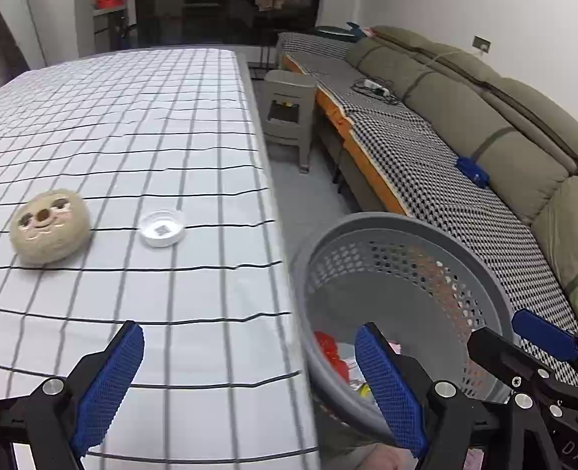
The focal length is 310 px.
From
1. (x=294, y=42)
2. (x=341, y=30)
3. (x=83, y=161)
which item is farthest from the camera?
(x=341, y=30)

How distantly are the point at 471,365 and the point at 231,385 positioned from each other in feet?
0.985

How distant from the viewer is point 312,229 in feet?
4.650

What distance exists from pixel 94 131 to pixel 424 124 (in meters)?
1.605

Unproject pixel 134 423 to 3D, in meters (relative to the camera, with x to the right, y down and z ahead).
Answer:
(-0.086, 0.110, 0.137)

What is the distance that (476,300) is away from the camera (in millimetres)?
328

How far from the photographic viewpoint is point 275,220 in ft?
0.895

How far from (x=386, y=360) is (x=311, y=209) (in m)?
1.430

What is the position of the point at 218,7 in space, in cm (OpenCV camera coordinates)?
(-71.6, -264.3, 277.3)

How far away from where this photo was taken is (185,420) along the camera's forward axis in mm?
146

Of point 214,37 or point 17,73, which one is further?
point 214,37

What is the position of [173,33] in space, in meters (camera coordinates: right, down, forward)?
(-1.287, -2.441, 2.908)

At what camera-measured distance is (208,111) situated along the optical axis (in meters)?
0.446

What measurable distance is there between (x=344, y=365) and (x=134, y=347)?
354 mm

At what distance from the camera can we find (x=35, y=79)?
1.977 feet

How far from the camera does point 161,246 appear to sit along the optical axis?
0.774ft

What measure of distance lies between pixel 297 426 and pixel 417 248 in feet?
0.967

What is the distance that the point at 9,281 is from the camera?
17.6cm

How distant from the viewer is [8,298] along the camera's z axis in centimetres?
16.5

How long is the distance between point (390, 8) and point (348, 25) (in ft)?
1.845

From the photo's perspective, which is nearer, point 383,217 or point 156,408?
point 156,408

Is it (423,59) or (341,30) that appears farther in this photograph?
(341,30)

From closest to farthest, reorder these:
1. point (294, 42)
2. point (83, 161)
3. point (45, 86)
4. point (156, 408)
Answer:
point (156, 408) < point (83, 161) < point (45, 86) < point (294, 42)
